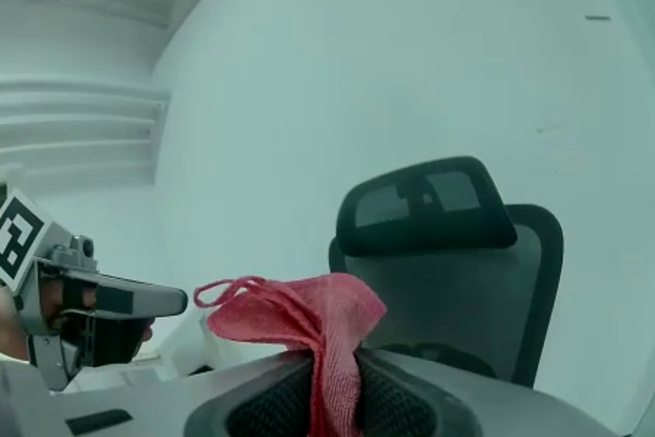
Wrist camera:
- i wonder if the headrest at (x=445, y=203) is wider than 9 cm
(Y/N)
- Y.
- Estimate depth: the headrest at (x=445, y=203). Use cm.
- 38.3 cm.
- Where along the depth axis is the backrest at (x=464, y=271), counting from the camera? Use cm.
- 40.3 cm.
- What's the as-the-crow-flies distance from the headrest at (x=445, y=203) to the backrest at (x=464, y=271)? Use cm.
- 14.0 cm.
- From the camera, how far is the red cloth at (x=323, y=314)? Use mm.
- 93 mm.
